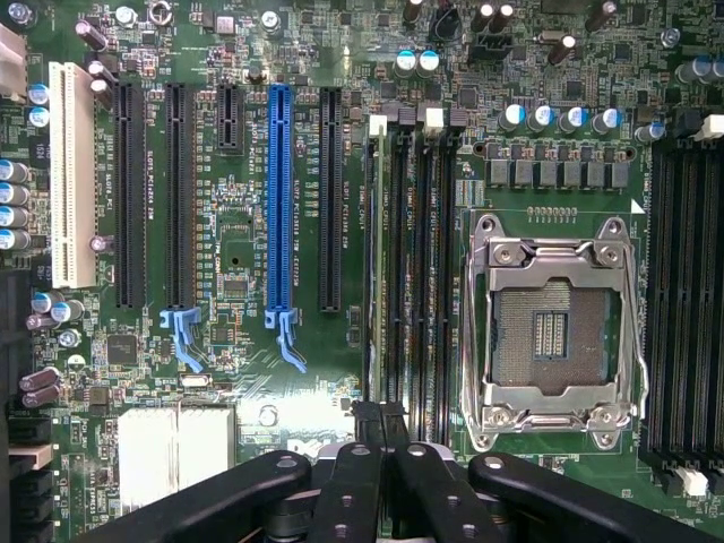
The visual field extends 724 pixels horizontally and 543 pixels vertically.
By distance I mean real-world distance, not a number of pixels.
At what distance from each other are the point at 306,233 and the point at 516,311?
0.315 feet

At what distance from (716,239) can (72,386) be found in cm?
28.7

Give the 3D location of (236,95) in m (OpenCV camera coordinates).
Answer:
(-0.050, -0.072, 0.177)

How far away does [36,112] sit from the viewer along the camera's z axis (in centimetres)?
17.4

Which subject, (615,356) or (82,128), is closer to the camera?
(82,128)

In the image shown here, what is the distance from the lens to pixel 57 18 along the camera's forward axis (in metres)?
0.180

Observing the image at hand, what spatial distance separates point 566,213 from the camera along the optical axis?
0.193m

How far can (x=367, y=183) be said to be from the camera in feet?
0.618

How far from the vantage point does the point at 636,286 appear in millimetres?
196

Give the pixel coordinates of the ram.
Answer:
[380, 284]

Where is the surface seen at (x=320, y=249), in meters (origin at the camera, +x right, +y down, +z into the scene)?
(-0.017, -0.011, 0.184)

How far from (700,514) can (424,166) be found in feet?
0.666

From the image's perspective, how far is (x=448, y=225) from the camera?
188 millimetres

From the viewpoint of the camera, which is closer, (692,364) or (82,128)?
(82,128)

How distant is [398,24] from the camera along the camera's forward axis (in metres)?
0.187

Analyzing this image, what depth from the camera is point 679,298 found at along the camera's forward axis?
19.3 cm

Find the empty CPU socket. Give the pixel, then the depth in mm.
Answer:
[551, 330], 193 mm

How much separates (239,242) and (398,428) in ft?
0.338
